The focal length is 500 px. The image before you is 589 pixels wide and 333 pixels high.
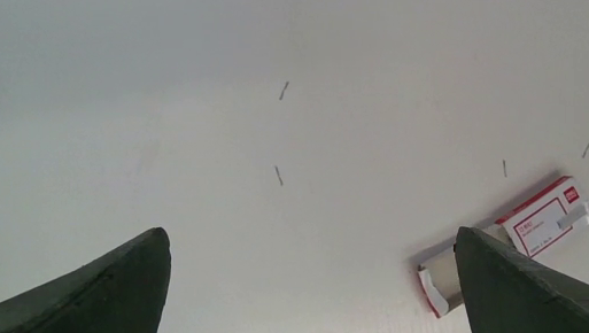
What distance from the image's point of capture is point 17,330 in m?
0.077

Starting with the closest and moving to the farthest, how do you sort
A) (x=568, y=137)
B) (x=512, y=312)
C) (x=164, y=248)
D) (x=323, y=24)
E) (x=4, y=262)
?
(x=512, y=312), (x=164, y=248), (x=4, y=262), (x=323, y=24), (x=568, y=137)

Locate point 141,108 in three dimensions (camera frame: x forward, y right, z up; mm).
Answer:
(297, -89, 34)

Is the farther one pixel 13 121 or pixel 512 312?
pixel 13 121

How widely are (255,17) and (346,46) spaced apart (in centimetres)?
6.0

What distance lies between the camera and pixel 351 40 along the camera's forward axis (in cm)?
32.4

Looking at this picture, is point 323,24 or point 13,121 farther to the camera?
point 323,24

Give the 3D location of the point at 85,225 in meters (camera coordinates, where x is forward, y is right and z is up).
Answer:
(0.288, -0.119, -0.034)

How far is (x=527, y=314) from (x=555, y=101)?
0.306 meters

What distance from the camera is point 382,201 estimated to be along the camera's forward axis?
326 mm

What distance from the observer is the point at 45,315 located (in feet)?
0.274

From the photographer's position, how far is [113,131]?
293 mm

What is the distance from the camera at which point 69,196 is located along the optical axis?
0.287 m

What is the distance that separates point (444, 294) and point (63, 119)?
0.863 ft

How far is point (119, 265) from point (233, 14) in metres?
0.228

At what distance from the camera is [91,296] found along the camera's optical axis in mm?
98

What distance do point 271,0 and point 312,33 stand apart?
0.107 feet

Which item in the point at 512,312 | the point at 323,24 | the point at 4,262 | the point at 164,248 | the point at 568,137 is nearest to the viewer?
the point at 512,312

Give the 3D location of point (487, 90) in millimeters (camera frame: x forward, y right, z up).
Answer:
(343, 136, 54)

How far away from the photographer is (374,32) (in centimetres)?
32.7

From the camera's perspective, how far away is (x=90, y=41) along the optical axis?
0.292 m

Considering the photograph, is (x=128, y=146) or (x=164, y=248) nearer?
(x=164, y=248)

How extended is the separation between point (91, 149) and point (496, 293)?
0.245m
